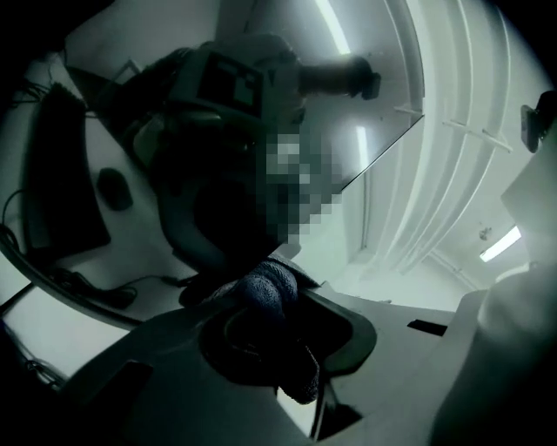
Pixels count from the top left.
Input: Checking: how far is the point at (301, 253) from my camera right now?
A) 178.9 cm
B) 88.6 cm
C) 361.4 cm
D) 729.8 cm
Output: B
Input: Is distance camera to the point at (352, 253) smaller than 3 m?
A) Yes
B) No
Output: A
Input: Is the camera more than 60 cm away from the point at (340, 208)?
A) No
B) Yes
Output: B
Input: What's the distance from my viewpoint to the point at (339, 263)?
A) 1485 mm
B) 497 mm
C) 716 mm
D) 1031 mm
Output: A
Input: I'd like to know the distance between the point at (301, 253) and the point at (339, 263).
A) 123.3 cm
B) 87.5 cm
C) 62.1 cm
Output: B
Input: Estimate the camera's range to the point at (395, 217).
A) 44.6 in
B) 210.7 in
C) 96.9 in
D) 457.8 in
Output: A
